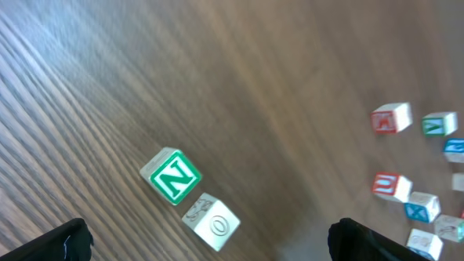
1. Which edge of the blue-printed cube at [422, 208], right or left as the camera sees it, should a person grab to hold it at the end nearest the gripper?
(a) right (b) left
b
2. Should an alarm that triggers when the blue-printed cube at [422, 208] is right of the gripper in the camera view stay silent?
(a) no (b) yes
a
3. Pushing the red-printed white cube at [391, 187] leftward: does that bring it nearer the image centre?
(a) no (b) yes
b
